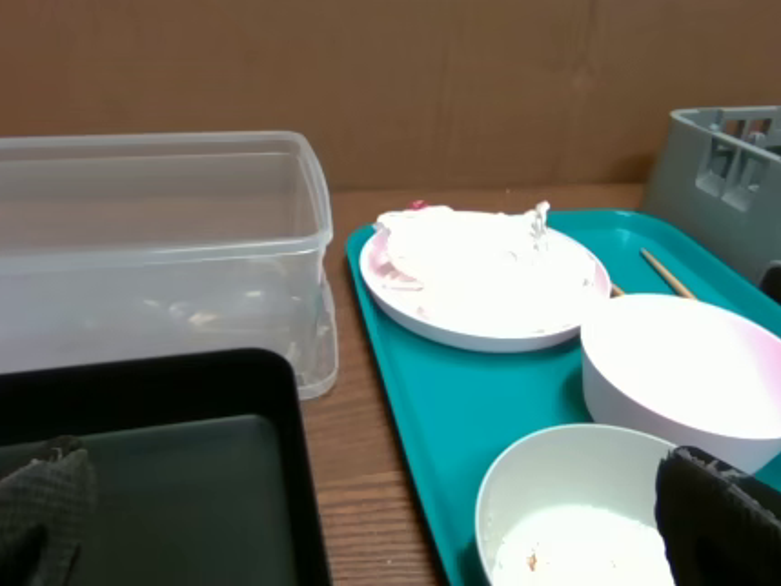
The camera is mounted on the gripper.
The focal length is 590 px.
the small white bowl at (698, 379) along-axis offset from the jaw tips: 21.6 cm
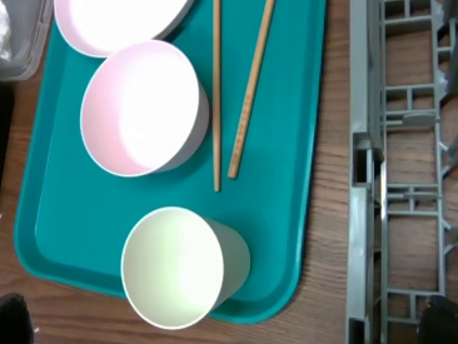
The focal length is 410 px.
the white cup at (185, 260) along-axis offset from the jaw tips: 15.9 cm
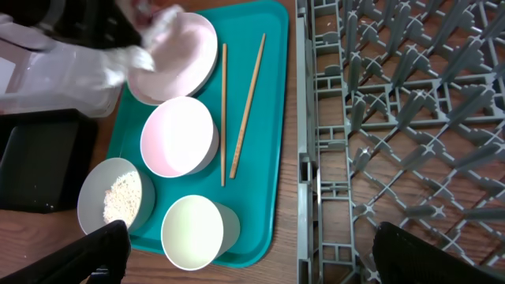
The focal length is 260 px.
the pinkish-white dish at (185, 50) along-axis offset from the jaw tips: 41.7 cm
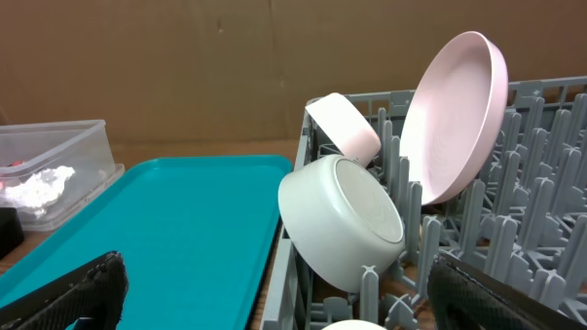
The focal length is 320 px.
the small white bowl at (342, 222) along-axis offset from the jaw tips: 11.0 cm
